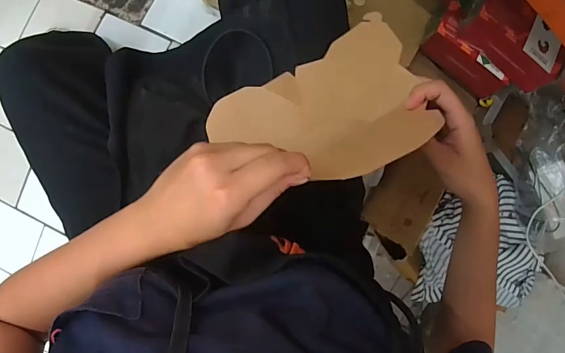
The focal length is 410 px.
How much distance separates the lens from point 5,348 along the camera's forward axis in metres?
0.25

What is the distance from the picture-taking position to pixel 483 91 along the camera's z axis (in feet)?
2.65

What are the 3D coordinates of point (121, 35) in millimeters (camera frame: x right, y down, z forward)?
(-401, -383, 960)

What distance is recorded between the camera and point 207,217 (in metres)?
0.26

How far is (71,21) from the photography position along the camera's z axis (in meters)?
0.94

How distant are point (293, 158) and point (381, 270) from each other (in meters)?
1.02

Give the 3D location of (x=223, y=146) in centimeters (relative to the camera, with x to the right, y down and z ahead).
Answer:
(-3.9, -2.0, 27.0)

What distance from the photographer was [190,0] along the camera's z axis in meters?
1.00

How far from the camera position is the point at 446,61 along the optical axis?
80.6 centimetres

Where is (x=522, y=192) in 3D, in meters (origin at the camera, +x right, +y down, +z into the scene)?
(0.534, 0.013, 0.786)

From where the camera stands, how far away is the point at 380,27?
0.40 metres

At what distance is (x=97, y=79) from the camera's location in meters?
0.54

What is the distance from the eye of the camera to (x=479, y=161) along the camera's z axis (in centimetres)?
33.9
